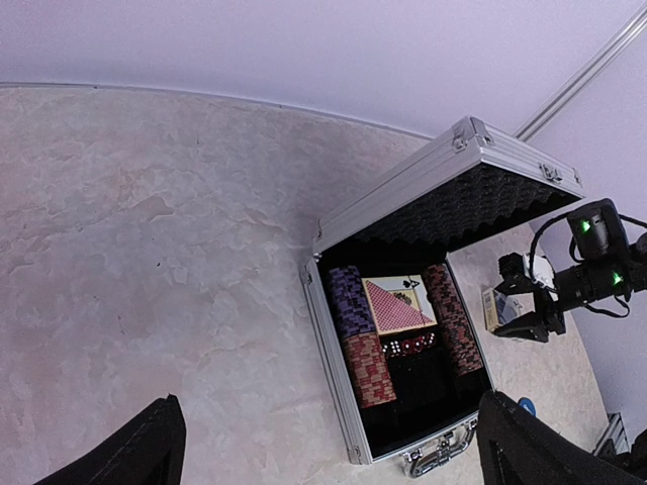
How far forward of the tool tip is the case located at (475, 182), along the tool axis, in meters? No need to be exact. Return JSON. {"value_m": 0.19}
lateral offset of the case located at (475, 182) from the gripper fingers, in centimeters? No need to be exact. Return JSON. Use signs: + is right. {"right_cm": 11}
